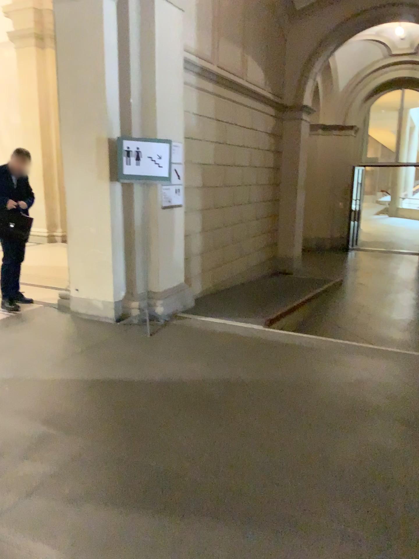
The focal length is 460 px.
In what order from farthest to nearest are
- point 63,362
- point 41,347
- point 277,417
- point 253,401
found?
point 41,347 > point 63,362 > point 253,401 > point 277,417

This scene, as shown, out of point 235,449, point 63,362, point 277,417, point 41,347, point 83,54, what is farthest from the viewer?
point 83,54

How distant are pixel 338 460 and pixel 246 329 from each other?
2.13 meters

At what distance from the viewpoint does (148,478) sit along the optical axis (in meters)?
2.34

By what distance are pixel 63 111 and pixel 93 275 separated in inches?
64.0

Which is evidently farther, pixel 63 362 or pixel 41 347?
pixel 41 347

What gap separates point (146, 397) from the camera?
3176 millimetres

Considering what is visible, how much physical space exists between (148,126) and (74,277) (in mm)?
1727

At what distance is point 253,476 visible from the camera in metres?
2.37

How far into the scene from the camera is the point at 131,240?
4.74 meters

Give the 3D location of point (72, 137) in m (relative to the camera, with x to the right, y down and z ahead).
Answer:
(-1.34, -1.36, 4.51)

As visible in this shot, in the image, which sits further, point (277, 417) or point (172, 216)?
point (172, 216)

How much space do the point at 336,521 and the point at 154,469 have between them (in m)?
0.92

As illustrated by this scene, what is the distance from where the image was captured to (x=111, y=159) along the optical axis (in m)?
4.38

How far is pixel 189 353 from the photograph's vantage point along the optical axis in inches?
156

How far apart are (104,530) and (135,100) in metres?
3.72

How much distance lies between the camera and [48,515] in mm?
2084

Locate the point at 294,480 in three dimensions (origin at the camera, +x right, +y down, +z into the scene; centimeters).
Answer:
(42, 102, 234)

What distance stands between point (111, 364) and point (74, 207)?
1.78 metres

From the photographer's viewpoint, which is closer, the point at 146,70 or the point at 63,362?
the point at 63,362

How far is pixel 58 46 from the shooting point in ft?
14.5

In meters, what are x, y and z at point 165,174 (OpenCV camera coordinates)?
(-0.42, -0.98, 4.40)

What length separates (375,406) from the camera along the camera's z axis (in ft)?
10.2
